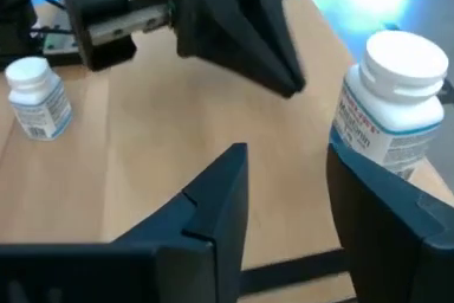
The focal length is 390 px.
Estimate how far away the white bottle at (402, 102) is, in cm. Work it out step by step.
Real size ≈ 5.1 cm
Opposite edges: (346, 74), (440, 121)
Size in pixels = sqrt((440 - 346)^2 + (121 - 74)^2) = 105 px
Depth = focal length * real size / size in pixels = 390 * 5.1 / 105 = 18.9 cm
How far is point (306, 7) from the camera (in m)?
0.38
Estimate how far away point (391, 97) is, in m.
0.18
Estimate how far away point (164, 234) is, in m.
0.06
